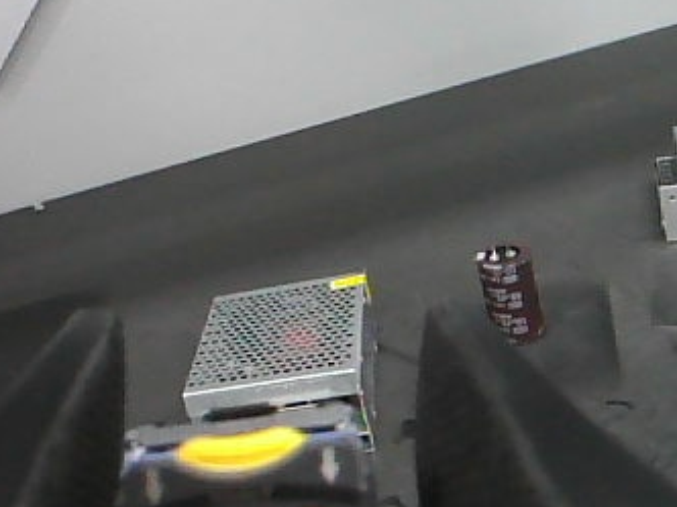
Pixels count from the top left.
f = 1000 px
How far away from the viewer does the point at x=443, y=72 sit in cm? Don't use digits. One hundred three centimetres.
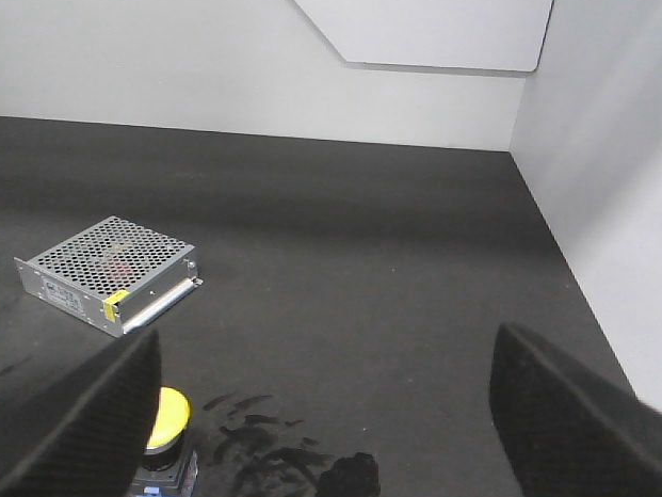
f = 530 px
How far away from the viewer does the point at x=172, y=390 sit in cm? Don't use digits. Thirty-one centimetres.
